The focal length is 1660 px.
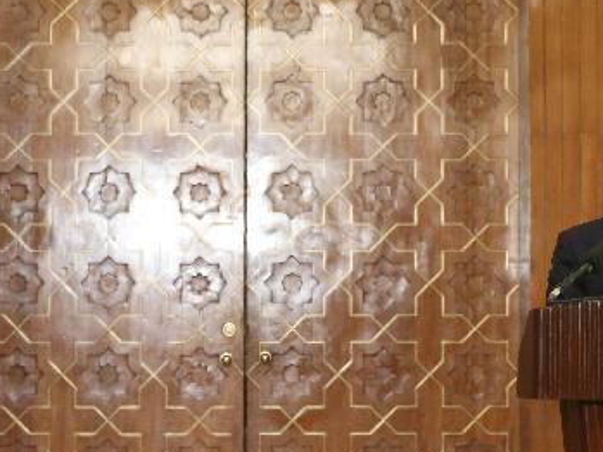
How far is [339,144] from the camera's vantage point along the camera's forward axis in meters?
7.50

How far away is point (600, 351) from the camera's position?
3.66 m

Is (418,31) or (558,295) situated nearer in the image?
(558,295)

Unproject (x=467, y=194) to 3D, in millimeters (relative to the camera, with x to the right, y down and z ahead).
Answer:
(743, -142, 7508)

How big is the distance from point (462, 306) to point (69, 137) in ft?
6.28

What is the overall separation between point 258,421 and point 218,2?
1896 mm

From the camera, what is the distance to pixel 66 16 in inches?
295

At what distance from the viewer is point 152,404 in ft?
24.2

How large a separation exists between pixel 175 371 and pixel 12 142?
49.7 inches

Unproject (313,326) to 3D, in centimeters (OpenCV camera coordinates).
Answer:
(5, 45, 746)

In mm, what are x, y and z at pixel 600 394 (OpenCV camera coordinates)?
(652, 368, 3645)

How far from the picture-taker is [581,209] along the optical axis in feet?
23.9

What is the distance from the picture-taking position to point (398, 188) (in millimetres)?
7504

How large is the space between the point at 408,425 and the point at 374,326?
466 mm

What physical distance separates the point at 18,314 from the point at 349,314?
1486 millimetres

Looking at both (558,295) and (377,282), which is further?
(377,282)

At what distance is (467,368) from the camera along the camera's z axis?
7451 millimetres

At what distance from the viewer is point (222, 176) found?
748 centimetres

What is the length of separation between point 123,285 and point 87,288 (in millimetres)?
164

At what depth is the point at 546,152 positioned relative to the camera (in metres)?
7.35

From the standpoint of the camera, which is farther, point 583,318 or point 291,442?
point 291,442
